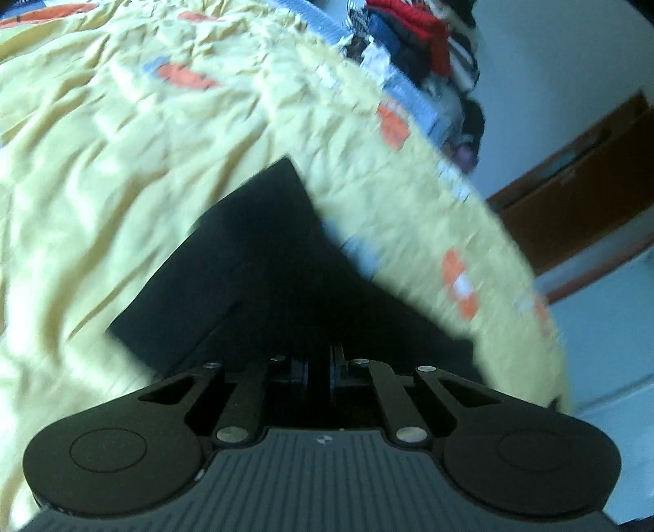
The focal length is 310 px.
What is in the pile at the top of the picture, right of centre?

It is a pile of clothes or other fabric items.

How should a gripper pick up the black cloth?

Pinch a fold and lift gently.

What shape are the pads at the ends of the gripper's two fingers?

They are round, like flat discs.

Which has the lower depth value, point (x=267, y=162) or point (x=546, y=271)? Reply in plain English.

For point (x=267, y=162) versus point (x=546, y=271), closer to the camera is point (x=267, y=162).

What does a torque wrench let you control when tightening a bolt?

It lets you control how much turning force is applied to the bolt.

